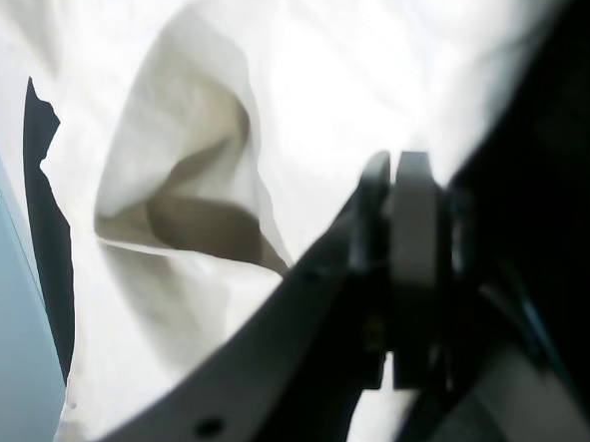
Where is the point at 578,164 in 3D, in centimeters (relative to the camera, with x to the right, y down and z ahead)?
(5.4, -1.1, 9.6)

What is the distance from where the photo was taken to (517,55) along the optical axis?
93 mm

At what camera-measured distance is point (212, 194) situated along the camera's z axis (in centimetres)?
19.2

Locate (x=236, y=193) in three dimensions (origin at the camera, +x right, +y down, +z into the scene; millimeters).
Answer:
(-18, -9, 190)

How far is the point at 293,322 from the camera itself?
7.6 centimetres

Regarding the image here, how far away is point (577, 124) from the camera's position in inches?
3.71

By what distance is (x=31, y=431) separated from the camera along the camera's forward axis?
76.5 cm

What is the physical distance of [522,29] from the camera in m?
0.09

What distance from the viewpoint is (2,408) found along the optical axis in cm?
77.3

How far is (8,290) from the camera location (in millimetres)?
846

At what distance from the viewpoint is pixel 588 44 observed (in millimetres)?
88
